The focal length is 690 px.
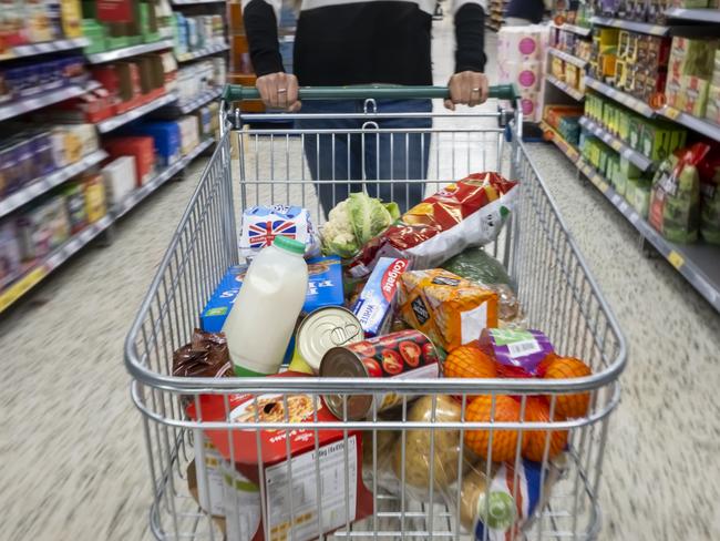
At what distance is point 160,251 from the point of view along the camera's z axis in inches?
139

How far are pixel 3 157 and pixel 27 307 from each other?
0.61 m

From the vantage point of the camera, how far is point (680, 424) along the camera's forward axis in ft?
6.59

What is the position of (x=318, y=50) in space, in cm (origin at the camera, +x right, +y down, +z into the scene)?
(-12, -61, 192)

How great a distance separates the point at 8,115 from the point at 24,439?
4.24 ft

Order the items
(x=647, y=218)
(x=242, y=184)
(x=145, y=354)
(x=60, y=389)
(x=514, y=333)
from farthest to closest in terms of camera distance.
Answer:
1. (x=647, y=218)
2. (x=60, y=389)
3. (x=242, y=184)
4. (x=514, y=333)
5. (x=145, y=354)

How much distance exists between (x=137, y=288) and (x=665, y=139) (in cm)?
256

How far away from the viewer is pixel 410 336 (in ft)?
3.27

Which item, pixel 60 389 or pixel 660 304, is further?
pixel 660 304

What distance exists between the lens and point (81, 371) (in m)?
2.32

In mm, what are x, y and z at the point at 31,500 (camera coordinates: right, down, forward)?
(-816, 571, 1723)

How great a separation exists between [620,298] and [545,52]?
383 centimetres

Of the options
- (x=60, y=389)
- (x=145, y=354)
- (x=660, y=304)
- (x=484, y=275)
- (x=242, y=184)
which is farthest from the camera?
(x=660, y=304)

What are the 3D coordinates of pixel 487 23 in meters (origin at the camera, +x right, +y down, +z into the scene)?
(3.53, -6.80, 19.14)

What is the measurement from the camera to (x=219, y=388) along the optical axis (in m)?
0.77

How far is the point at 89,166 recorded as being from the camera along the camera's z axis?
345 centimetres

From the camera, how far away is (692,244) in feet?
9.89

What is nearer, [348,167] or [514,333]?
[514,333]

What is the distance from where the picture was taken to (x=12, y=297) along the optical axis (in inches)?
104

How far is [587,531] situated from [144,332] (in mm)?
635

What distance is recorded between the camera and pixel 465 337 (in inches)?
44.9

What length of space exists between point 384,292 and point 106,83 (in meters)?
2.91

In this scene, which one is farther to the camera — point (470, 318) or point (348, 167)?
point (348, 167)
